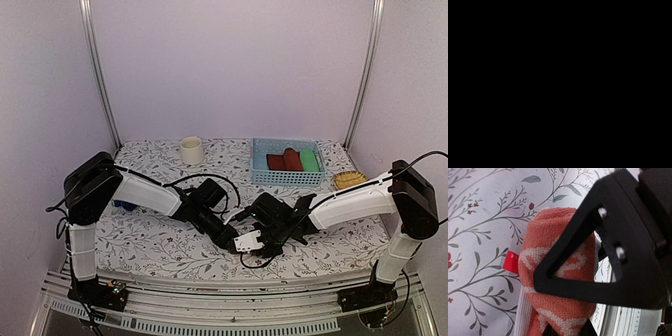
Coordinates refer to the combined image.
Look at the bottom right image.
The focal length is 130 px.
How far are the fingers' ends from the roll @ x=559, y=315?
That's about 2.9 cm.
